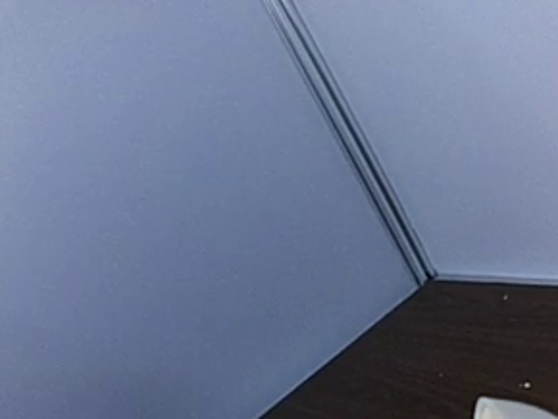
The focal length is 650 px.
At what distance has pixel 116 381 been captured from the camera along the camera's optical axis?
2.779 ft

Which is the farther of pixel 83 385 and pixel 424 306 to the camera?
pixel 424 306

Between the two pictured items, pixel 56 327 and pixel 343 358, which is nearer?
pixel 56 327

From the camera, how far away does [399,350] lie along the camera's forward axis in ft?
2.70

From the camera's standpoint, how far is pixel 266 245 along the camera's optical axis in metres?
0.95

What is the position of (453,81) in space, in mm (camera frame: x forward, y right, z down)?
(771, 209, -160)

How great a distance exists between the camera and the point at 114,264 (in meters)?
0.86

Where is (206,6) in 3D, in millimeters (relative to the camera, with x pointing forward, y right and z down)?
(937, -111, -300)

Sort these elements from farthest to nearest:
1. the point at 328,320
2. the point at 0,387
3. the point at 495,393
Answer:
the point at 328,320 → the point at 0,387 → the point at 495,393

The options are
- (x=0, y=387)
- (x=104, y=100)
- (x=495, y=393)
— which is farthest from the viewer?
(x=104, y=100)

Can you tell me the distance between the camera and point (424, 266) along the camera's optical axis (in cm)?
103.8

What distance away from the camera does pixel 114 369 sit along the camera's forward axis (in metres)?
0.85

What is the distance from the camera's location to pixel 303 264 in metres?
0.97

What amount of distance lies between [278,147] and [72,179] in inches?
12.01

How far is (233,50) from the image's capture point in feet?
3.12

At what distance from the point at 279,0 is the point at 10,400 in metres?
0.69

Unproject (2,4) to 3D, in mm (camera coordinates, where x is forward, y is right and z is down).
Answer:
(816, -380, -283)

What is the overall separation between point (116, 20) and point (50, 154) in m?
0.21

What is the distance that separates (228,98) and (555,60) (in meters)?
0.48

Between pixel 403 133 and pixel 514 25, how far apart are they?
0.29 meters

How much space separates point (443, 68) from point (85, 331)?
1.867ft

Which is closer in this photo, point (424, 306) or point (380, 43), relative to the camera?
point (380, 43)

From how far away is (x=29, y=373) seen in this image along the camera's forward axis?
80.1 centimetres
